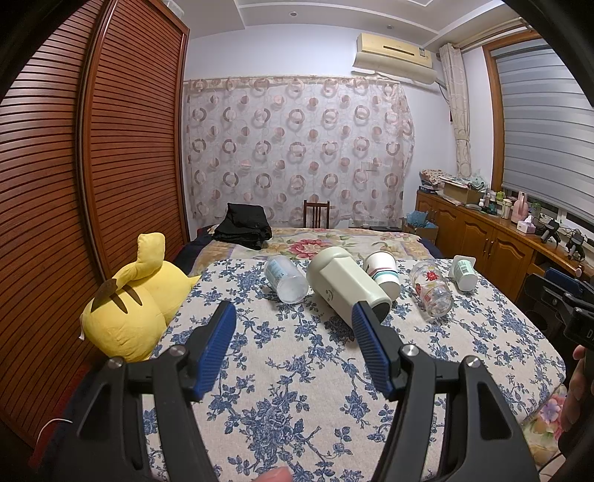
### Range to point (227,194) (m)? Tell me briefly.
It's 2.13 m away.

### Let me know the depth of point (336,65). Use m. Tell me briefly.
That's 1.67 m.

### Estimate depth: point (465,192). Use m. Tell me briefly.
Maybe 1.41 m.

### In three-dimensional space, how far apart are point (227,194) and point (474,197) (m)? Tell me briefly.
Straight line: 2.26 m.

